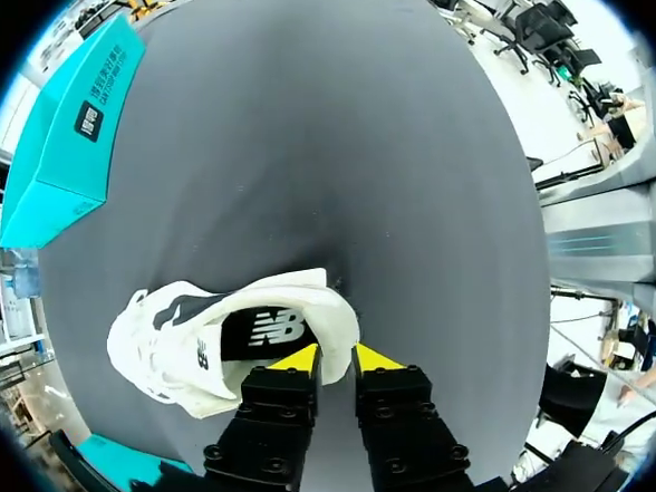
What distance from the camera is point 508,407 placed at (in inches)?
9.59

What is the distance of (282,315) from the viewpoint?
7.62 inches

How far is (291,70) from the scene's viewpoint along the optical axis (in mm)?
251

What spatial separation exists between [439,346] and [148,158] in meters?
0.437

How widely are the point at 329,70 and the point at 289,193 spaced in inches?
7.41

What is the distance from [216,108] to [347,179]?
19.4 centimetres

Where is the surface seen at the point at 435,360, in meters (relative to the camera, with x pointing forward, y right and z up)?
(0.239, 0.129, -0.138)

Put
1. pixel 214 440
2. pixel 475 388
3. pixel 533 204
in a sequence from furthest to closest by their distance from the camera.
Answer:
pixel 533 204 > pixel 475 388 > pixel 214 440

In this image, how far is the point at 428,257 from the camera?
0.808 ft

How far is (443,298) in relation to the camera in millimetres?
244

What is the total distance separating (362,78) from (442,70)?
0.154 metres

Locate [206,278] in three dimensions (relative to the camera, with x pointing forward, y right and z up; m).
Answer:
(0.226, -0.129, -0.033)

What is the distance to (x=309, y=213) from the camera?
239mm

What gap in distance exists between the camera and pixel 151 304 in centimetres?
19.7

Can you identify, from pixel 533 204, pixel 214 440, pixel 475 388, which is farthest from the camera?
pixel 533 204

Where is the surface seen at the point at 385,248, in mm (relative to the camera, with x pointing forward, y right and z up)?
(243, 60, -2)

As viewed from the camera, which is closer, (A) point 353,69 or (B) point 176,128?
(B) point 176,128

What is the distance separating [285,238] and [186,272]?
0.387 feet

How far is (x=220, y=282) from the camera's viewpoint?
227mm

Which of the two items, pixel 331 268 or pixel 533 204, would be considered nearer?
pixel 331 268

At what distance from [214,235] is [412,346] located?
249 millimetres

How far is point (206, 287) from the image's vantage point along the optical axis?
0.226 metres
